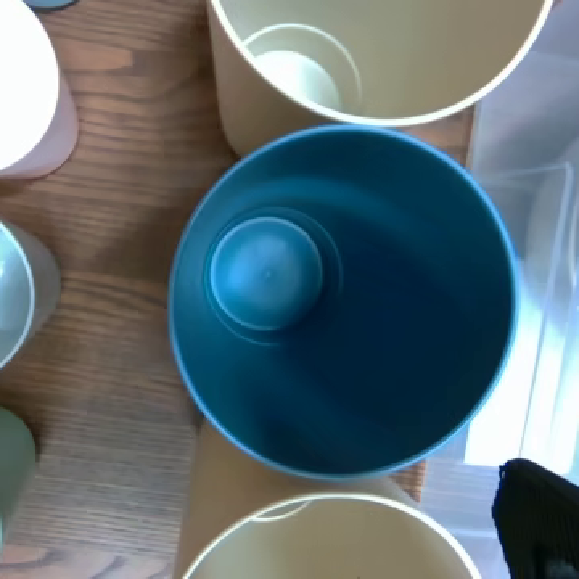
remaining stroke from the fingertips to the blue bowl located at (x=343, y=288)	17.0 cm
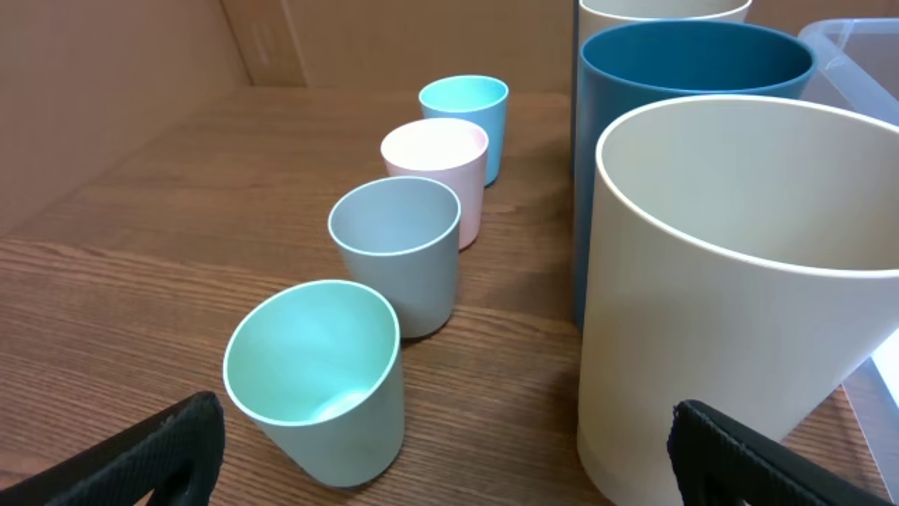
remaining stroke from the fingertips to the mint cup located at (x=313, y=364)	12.1 cm
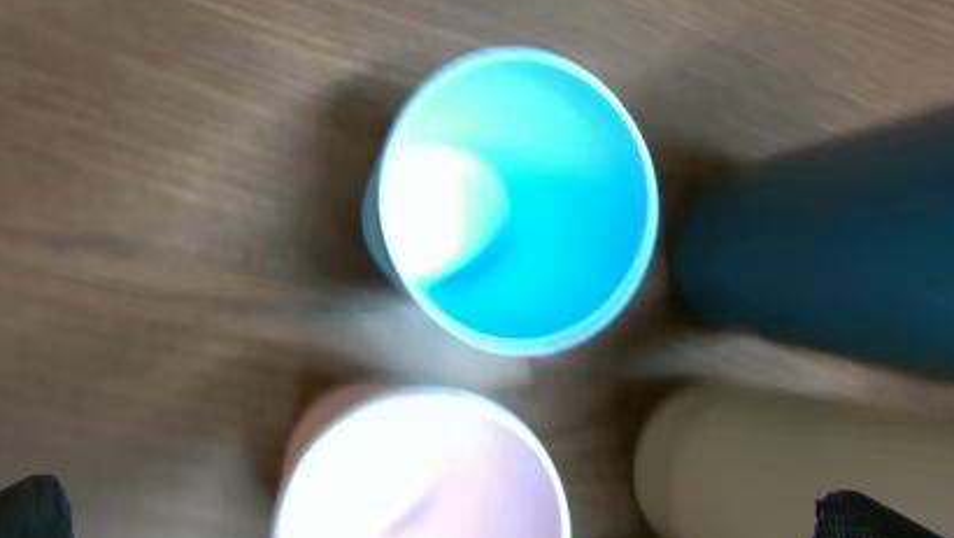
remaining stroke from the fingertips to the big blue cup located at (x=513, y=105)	14.7 cm
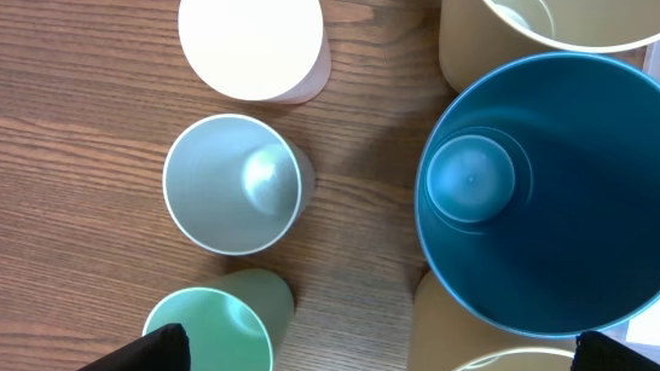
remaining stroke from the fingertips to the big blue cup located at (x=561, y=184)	12.8 cm
